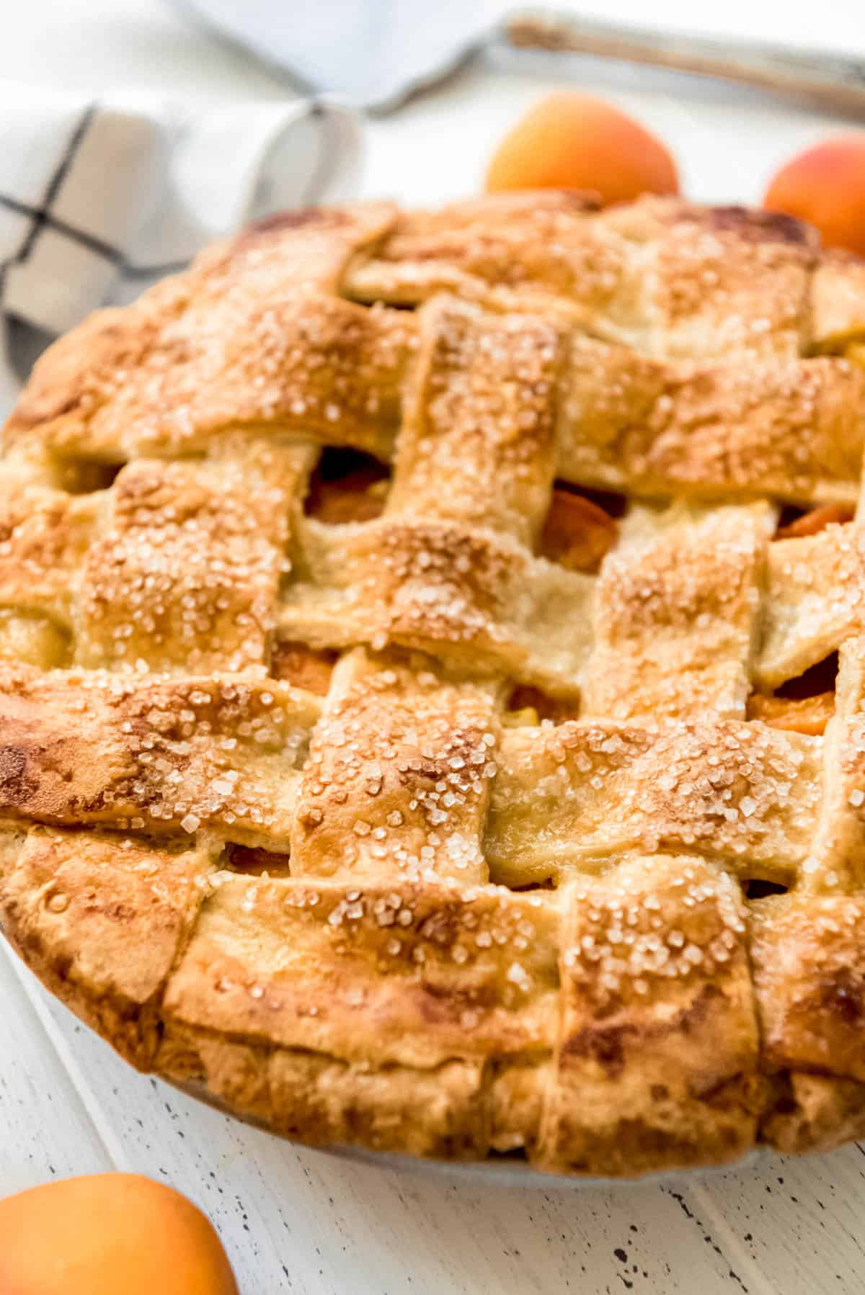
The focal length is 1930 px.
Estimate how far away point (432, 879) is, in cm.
37.2
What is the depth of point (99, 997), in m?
0.367
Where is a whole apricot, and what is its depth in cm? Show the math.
Location: (581, 152)
Opposite edges: (499, 144), (672, 160)
Apparent size = √((672 − 499)² + (160 − 144)²) = 174 px
Physical size ≈ 4.7 cm
Distance from the camera = focal length × physical size / apparent size = 1930 × 4.7 / 174 = 52.1 cm
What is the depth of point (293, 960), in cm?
36.7
